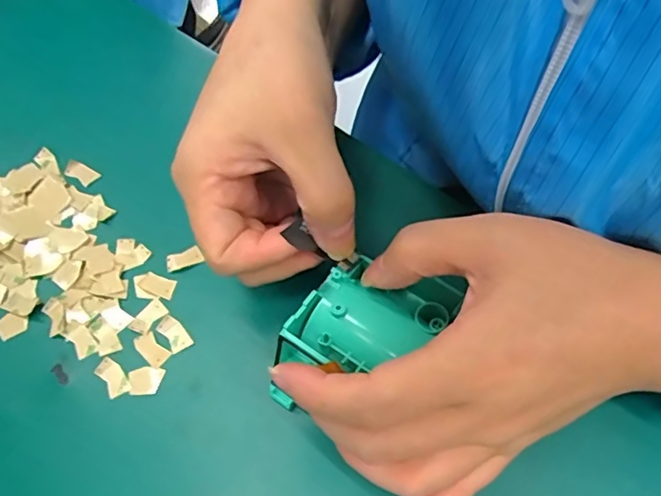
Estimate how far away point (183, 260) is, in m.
0.297
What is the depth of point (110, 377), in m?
0.270
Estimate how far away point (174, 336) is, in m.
0.279
